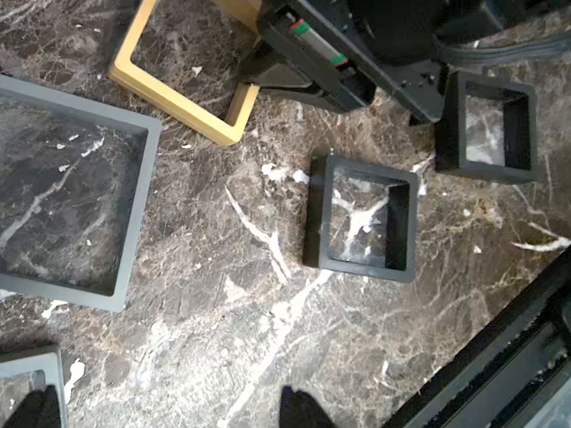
deeper object, pixel (x=429, y=397) vs pixel (x=78, y=317): pixel (x=429, y=397)
estimated depth of pixel (x=200, y=423) (meters): 0.243
depth at pixel (x=56, y=58) (meters): 0.216
measured depth of pixel (x=407, y=180) (meters): 0.298
